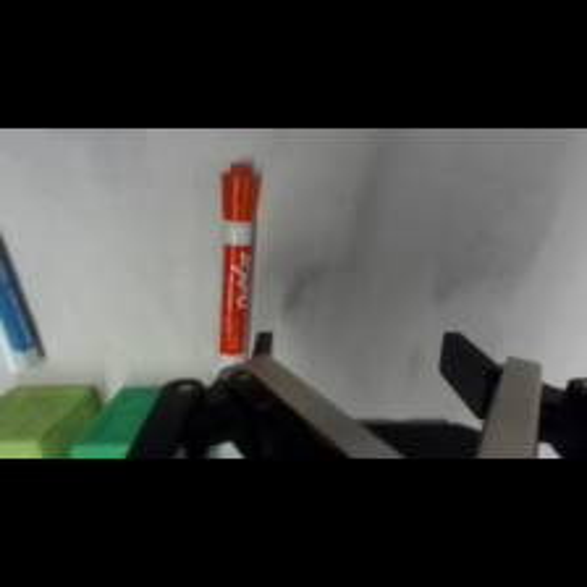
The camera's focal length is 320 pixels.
Relative to the camera, the white table at <394, 224> sits at a depth of 178 mm.
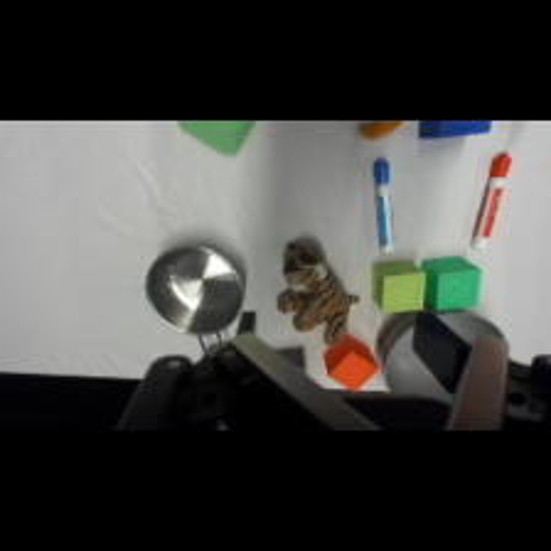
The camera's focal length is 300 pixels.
Relative to the camera, the point at <350, 168> sits at a depth of 391 mm.
